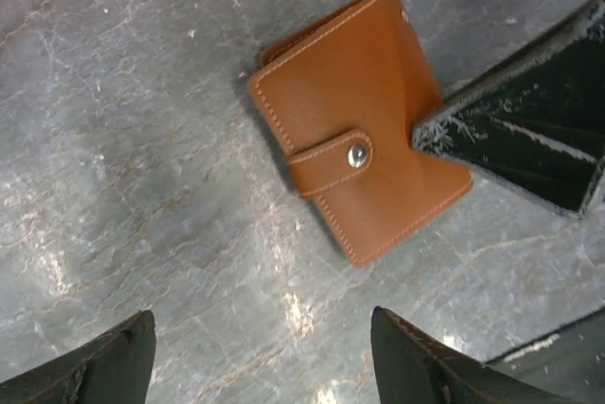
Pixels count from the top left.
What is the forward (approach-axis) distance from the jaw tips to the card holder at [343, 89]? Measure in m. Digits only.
0.102
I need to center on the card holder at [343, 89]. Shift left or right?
right
